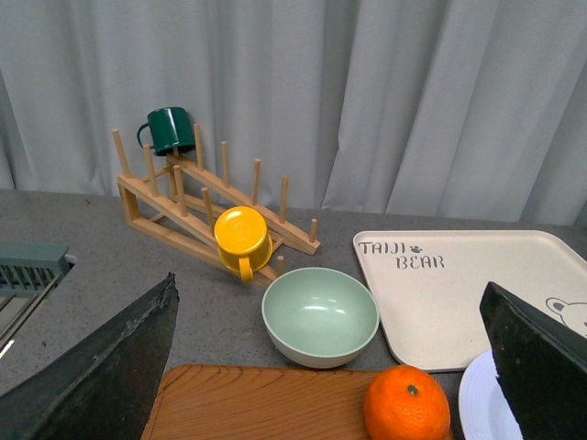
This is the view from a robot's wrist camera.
In the end effector frame, what up/down move lines me up with the orange, in meters? Format: JSON Use signs: + is up. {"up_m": -0.218}
How far laterally do the gripper fingers have to travel to be aligned with the plate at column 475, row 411, in meters? Format: JSON Count right as positive. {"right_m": 0.170}
Measure the sideways offset of the orange from the jaws. Measure in meters. Format: JSON Positive means right. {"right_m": 0.087}
Q: Based on the wrist camera image, which vertical direction must the end effector shift to point directly at the plate? Format: JSON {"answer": "down"}
How far past the fingertips, in the pointing direction, is the plate, in meters? Format: JSON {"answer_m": 0.140}
How far ahead of the fingertips is the orange, measured along the gripper's pointing direction, in meters? Format: JSON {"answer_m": 0.111}
